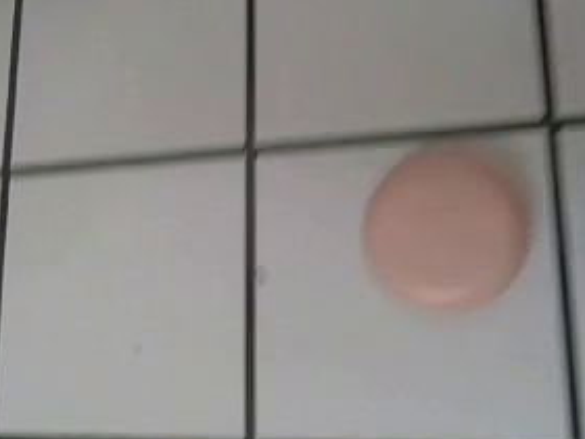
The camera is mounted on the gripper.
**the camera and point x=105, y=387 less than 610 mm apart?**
Yep

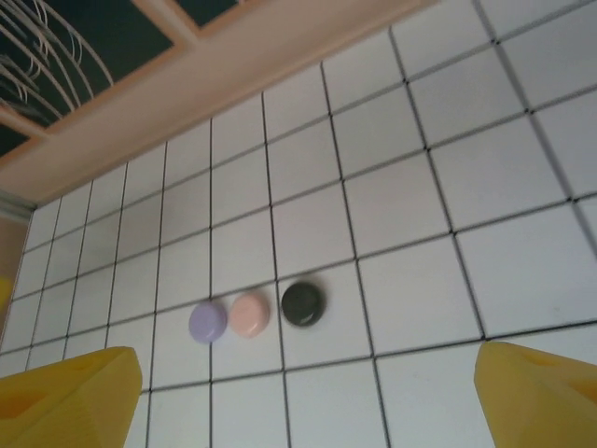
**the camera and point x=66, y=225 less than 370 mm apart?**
Nope

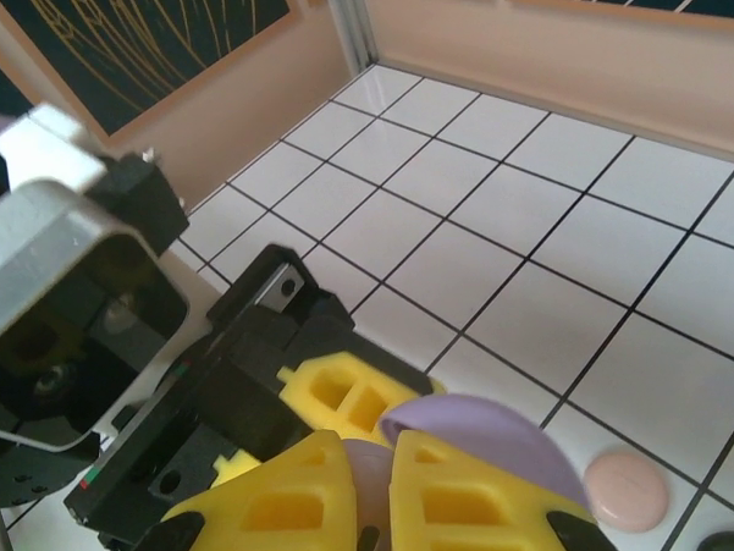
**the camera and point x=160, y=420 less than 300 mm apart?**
Yep

